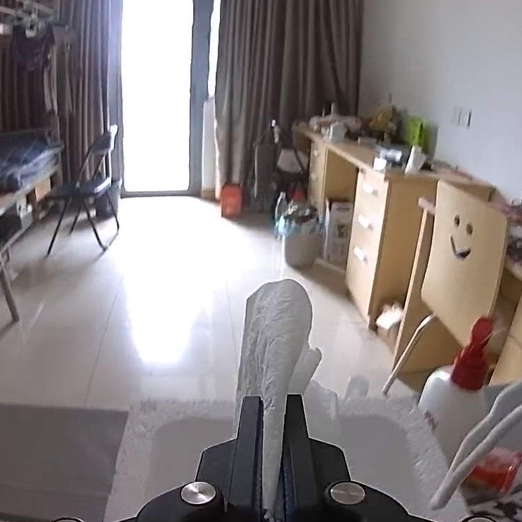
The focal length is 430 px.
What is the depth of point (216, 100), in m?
3.233
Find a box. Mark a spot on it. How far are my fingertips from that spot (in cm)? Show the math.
Where the fingertips would meet: at (269, 410), depth ≈ 13.1 cm
Box: at (338, 211), depth ≈ 243.1 cm
Ahead = object depth − fingertip depth = 243.1 − 13.1 = 230.0 cm
Right of the fingertips ≈ 39.1 cm
Down from the fingertips ≈ -52.3 cm
Straight-line distance = √(ahead² + right² + down²) = √(230.0² + 39.1² + (-52.3)²) = 239.1 cm
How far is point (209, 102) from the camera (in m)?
3.341
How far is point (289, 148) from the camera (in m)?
2.996
